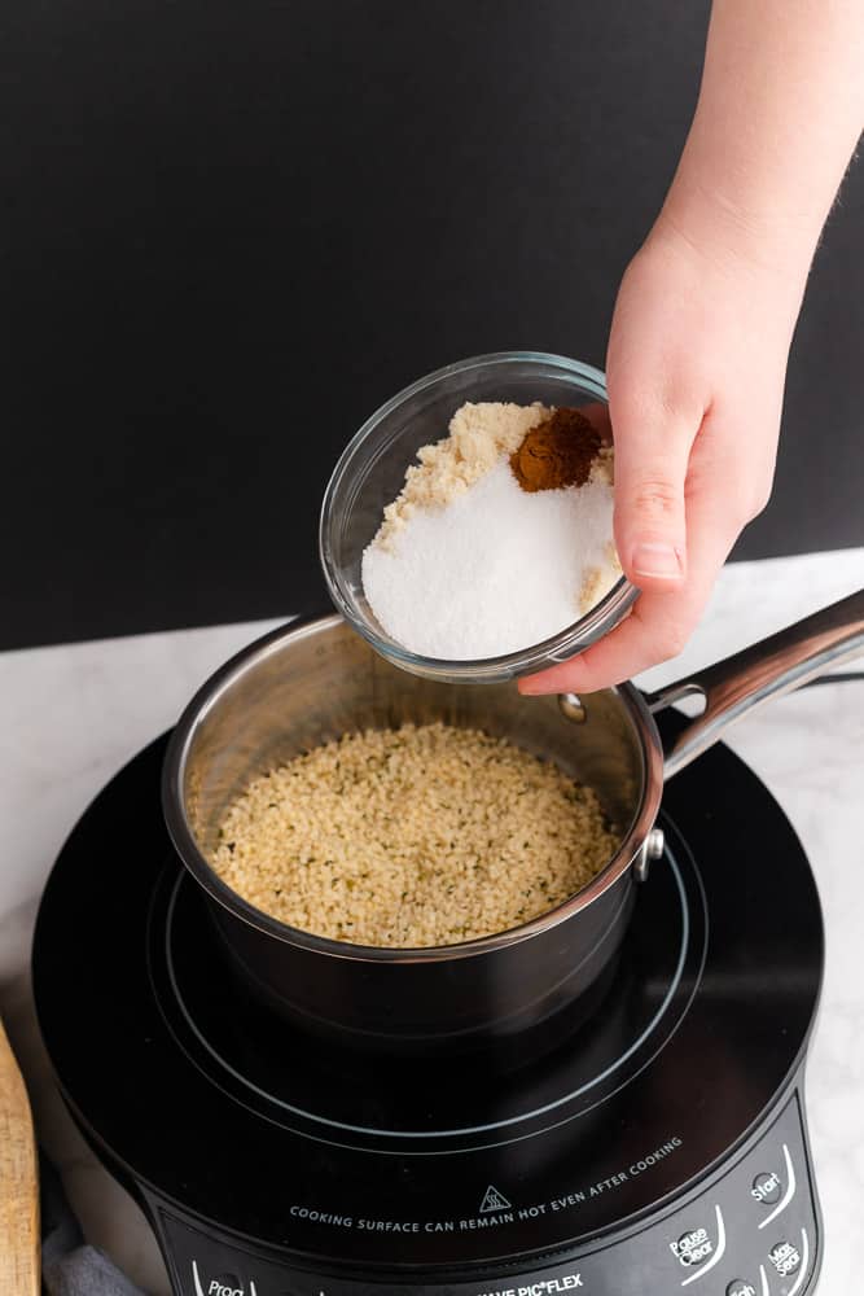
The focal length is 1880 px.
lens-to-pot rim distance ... 0.598 m
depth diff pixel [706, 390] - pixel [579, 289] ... -0.220 m
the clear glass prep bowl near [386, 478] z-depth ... 0.657 m
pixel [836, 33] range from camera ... 0.586 m
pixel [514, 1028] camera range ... 0.655 m
